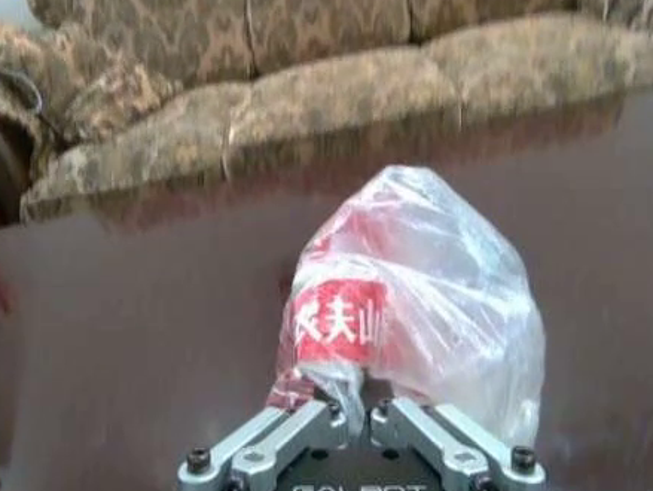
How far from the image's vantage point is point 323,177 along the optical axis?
72.5cm

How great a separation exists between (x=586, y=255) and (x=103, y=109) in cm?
126.5

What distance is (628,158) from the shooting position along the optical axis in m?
0.588

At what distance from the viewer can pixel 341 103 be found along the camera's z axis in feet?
3.747

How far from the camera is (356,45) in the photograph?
1.626 m

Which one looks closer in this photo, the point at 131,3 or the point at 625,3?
the point at 625,3

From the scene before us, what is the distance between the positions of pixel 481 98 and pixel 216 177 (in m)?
0.638

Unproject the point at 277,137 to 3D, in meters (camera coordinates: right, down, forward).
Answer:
(-0.115, -0.188, 1.120)

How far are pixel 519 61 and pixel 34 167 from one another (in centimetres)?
125.9

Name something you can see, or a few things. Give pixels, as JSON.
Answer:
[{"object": "bag", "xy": [418, 287]}]

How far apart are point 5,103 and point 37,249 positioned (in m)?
0.727

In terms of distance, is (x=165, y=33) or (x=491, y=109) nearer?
(x=491, y=109)

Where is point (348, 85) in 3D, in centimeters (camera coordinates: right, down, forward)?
(5.5, -30.2, 121.6)

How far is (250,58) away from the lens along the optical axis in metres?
1.665

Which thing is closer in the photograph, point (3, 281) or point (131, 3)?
point (3, 281)

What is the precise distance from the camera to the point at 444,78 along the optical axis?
1.261 metres

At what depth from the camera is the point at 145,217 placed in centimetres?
72.6

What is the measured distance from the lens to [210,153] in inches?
46.14
